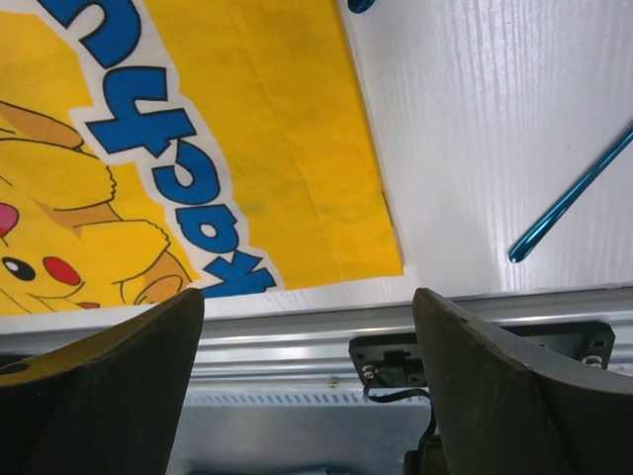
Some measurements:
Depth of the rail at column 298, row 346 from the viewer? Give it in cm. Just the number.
35.8
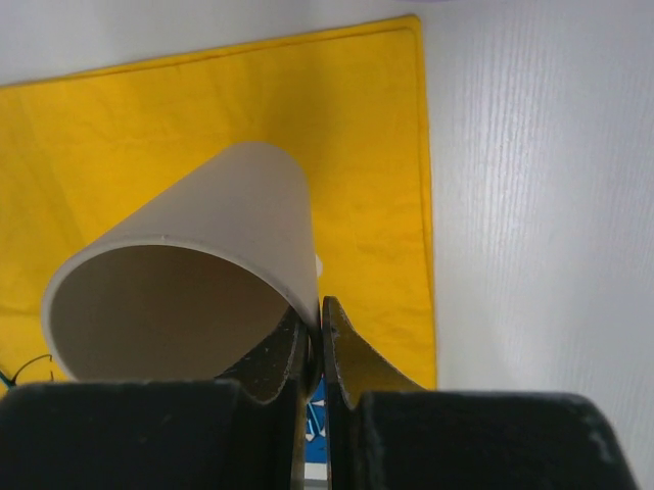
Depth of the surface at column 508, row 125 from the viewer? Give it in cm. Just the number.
23.2
